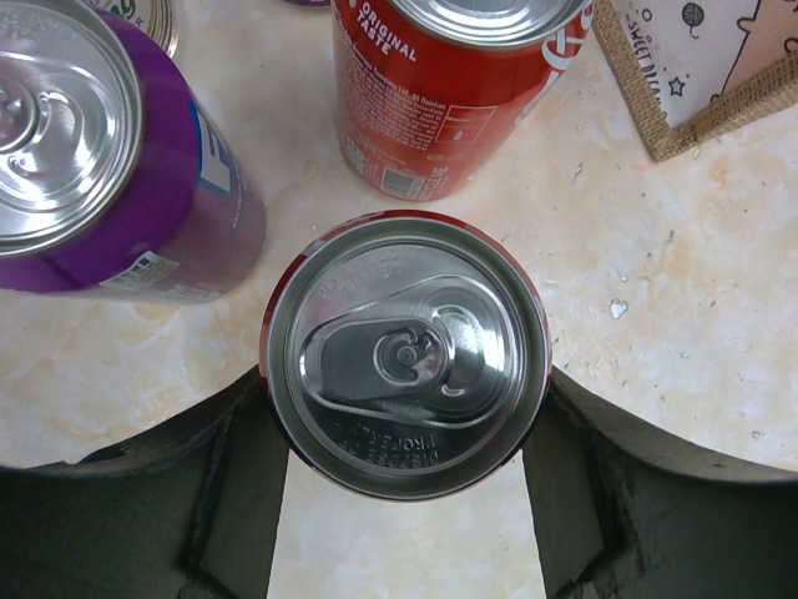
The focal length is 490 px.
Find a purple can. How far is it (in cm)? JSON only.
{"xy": [129, 202], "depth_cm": 9.5}
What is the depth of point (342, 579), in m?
0.202
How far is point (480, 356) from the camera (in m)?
0.104
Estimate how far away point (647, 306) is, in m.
0.224
